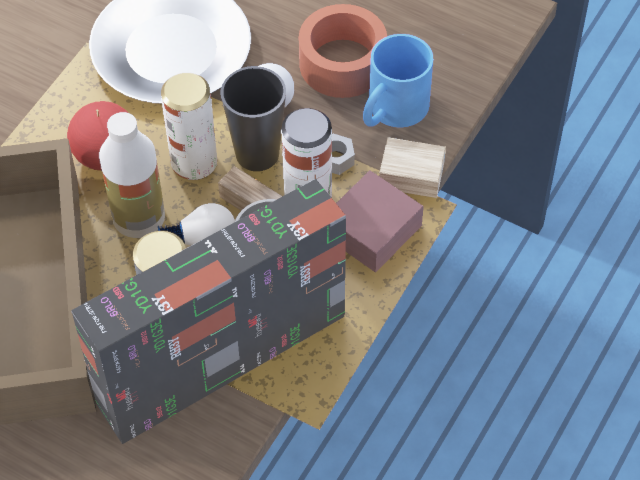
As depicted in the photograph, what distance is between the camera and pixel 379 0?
6.283 feet

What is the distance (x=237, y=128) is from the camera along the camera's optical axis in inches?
66.93

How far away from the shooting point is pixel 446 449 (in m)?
2.250

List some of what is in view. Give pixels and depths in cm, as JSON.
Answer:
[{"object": "block", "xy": [413, 166], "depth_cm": 173.5}]

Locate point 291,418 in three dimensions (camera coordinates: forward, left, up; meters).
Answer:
(2.279, 0.042, -0.261)

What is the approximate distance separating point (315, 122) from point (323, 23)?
0.801ft

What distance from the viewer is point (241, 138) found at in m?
1.715

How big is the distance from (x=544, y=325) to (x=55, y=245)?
3.004 feet

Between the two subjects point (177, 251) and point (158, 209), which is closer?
point (177, 251)

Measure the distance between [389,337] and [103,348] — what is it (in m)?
0.979

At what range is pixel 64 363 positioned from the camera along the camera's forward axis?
163.1 cm

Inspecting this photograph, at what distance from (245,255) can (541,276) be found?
102.2 cm

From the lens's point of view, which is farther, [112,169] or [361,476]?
[361,476]

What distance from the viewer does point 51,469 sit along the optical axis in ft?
5.147

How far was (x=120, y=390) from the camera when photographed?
149.8cm

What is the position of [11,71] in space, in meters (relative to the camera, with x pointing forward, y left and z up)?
(1.856, 0.368, 0.201)

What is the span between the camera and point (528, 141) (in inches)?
90.02

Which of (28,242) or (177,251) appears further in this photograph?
(28,242)
